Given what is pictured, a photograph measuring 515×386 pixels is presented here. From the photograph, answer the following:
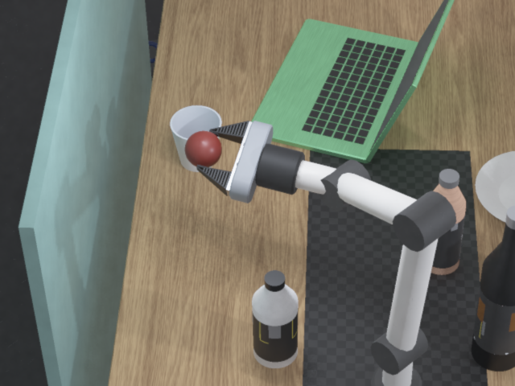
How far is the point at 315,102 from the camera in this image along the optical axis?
8.695 ft

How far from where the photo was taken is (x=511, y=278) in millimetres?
2104

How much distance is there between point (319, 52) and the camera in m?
2.745

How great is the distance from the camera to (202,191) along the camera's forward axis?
251.7 centimetres

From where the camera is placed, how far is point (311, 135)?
8.501ft

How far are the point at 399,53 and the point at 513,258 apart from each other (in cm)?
73.9

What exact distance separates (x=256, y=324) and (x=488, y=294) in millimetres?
340

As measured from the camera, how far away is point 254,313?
2.191 m

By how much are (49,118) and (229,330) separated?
44.4cm

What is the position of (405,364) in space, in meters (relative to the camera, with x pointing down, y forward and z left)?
(0.241, 2.113, -0.207)

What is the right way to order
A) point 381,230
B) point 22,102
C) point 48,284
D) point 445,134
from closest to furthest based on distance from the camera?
1. point 48,284
2. point 381,230
3. point 445,134
4. point 22,102

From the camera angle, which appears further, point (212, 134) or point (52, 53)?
point (52, 53)

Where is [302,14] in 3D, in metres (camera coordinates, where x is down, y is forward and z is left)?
(-0.336, 2.842, -0.086)

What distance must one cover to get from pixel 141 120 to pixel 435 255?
93.6 centimetres

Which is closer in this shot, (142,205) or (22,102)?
(142,205)

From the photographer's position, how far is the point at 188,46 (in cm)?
278.3

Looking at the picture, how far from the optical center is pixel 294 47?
2.756 metres
